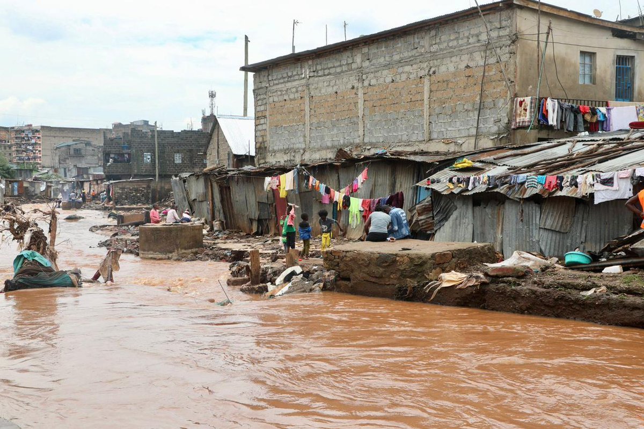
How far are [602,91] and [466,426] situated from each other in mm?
16403

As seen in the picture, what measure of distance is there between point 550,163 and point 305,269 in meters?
5.34

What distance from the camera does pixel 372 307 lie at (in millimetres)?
9273

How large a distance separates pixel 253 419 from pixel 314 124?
61.9 ft

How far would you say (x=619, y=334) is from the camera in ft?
23.5

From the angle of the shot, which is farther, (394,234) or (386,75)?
(386,75)

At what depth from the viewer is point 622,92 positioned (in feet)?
61.3

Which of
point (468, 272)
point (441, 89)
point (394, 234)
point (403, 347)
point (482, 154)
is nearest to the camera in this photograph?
point (403, 347)

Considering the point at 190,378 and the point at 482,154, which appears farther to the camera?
the point at 482,154

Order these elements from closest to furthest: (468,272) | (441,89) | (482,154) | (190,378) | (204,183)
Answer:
1. (190,378)
2. (468,272)
3. (482,154)
4. (441,89)
5. (204,183)

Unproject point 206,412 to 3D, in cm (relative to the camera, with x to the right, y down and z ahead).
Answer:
(-92, 158, 480)

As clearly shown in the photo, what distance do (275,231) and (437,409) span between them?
16.5 metres

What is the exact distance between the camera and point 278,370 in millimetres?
5957

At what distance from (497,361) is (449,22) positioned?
13889 mm

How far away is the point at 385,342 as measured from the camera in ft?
23.1

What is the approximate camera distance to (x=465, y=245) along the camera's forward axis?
10.1 metres

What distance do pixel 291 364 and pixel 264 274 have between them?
609 cm

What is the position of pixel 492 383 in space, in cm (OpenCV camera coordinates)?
(153, 152, 542)

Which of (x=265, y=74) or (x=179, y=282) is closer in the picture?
(x=179, y=282)

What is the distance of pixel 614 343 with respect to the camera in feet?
22.1

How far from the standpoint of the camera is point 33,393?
534cm

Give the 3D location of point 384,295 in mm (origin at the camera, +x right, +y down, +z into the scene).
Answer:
(1040, 1348, 10031)

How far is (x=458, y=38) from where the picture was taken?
1769 cm
